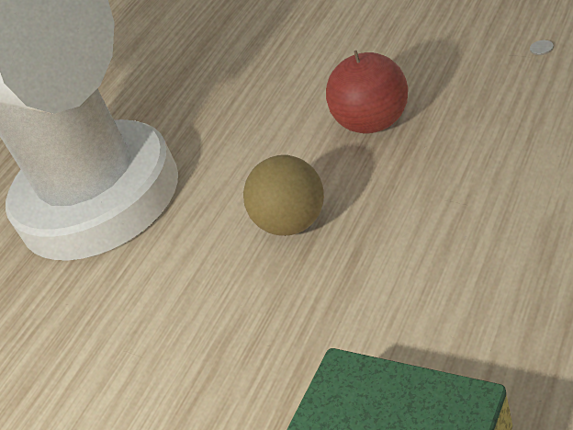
the ball near 283,195 camera depth - 61.3 cm
the coin near 541,47 ↔ the ball near 283,195 distance - 27.4 cm
the coin near 541,47 distance to camera - 73.1 cm
the spot at 402,105 to the spot at 298,200 straight line - 13.4 cm
range to the spot at 402,105 - 68.9 cm
distance the spot at 161,214 to the spot at 53,344 - 13.7 cm
